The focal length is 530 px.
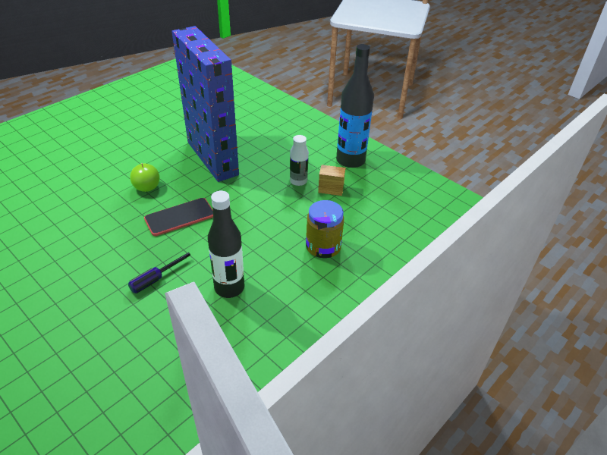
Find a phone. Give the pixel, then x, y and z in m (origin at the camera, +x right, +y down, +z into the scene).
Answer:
(178, 216), at (-0.278, -0.024, 1.182)

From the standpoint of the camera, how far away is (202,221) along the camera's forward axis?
1185 mm

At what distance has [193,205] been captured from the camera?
120.9cm

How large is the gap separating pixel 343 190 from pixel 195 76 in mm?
426

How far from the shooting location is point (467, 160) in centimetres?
252.4

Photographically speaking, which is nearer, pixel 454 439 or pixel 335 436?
pixel 335 436

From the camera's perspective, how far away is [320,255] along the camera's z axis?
1101 millimetres

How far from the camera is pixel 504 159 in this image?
253.8 cm

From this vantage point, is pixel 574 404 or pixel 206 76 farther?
pixel 574 404

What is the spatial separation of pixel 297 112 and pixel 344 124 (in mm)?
294

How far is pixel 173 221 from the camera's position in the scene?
3.839ft

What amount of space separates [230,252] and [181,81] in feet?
1.737

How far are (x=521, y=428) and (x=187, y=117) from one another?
1288 millimetres

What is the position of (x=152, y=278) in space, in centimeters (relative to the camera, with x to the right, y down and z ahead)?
(-29.4, 9.9, 103.2)

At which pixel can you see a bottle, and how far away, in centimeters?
[299, 161], 123.6 centimeters

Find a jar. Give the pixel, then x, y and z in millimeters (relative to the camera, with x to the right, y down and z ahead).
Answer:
(325, 229), at (43, 4, 1051)

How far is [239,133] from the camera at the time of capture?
1.442 meters

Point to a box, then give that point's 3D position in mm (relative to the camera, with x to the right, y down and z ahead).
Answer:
[207,101], at (-207, -273, 1146)

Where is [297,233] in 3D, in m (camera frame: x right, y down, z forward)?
(-0.012, 0.012, 1.166)

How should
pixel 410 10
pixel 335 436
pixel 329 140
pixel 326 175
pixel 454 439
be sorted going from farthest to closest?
pixel 410 10
pixel 454 439
pixel 329 140
pixel 326 175
pixel 335 436

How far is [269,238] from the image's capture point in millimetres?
1151
